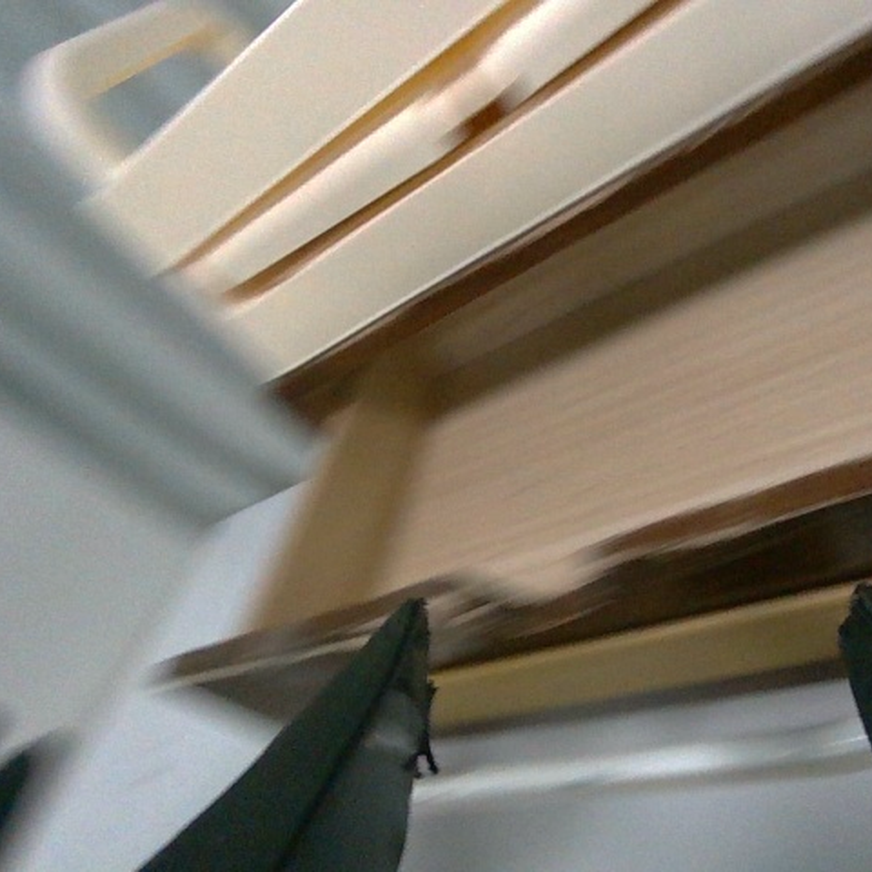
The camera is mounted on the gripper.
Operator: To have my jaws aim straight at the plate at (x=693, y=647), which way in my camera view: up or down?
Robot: Go down to aim at the plate at (x=693, y=647).
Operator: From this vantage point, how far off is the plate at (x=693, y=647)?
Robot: The depth is 0.179 metres.
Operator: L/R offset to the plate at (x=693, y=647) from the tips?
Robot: Probably 0.028 metres to the right.
